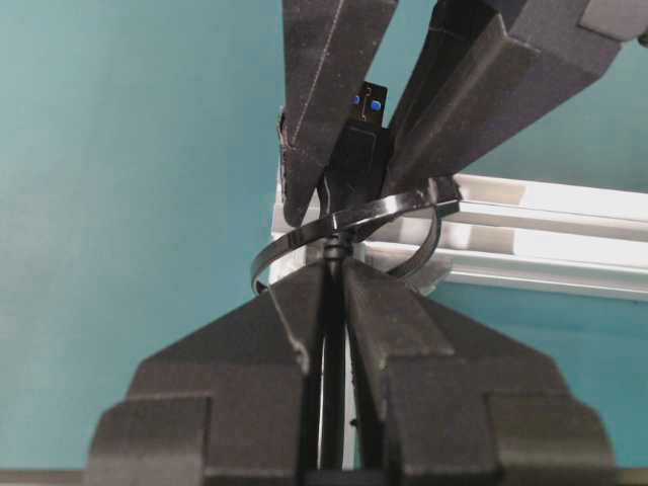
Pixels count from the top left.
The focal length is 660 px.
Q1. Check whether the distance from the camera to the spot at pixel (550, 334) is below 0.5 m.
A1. Yes

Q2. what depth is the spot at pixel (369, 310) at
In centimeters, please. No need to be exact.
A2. 12 cm

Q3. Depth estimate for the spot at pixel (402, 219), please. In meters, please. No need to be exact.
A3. 0.20 m

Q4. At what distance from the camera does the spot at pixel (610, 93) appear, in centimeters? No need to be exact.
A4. 26 cm

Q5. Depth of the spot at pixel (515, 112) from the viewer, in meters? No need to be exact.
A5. 0.12 m

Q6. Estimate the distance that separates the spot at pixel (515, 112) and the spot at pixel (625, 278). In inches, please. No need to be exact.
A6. 5 in

